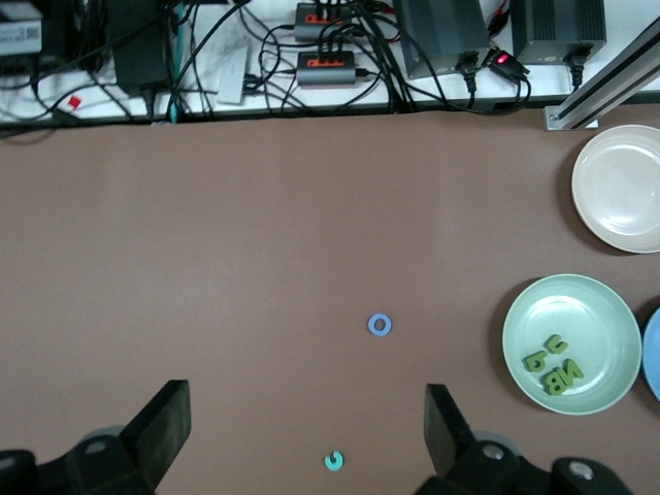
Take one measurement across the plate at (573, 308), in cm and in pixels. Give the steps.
Real size ≈ 19.6 cm
Edges: (571, 274), (571, 414)
Apparent size = 414 − 274 = 140 px
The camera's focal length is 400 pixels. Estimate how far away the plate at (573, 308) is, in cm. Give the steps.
Depth = focal length × real size / apparent size = 400 × 19.6 / 140 = 56.0 cm
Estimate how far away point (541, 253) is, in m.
0.608
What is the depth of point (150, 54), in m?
0.617
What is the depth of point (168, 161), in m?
0.632
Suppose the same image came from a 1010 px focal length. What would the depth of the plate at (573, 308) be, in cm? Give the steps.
Depth = focal length × real size / apparent size = 1010 × 19.6 / 140 = 141.4 cm
